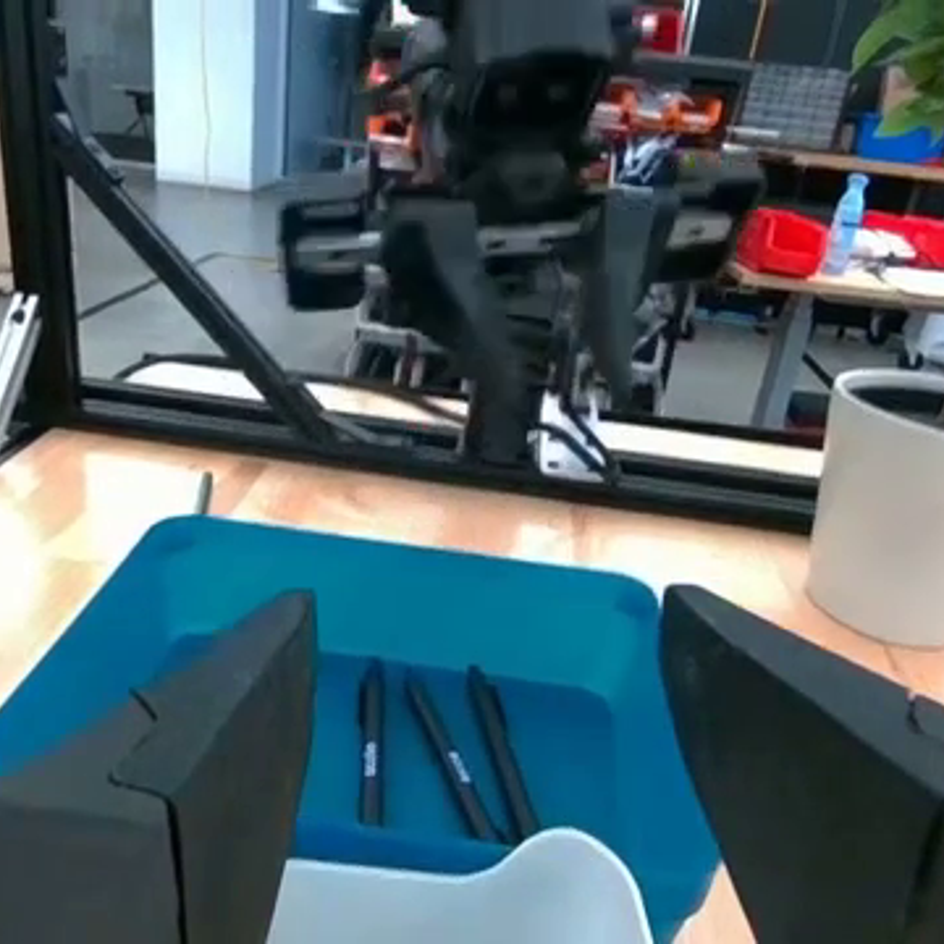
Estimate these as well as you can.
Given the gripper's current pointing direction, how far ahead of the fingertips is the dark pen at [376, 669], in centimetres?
27 cm.
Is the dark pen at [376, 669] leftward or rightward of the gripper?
Left.
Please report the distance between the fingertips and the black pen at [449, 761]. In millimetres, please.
288 mm.
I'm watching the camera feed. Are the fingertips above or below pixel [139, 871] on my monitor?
Above.
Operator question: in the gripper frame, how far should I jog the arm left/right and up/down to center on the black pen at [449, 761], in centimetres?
1 cm to the right, 20 cm down.
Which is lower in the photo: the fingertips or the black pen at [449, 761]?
The black pen at [449, 761].
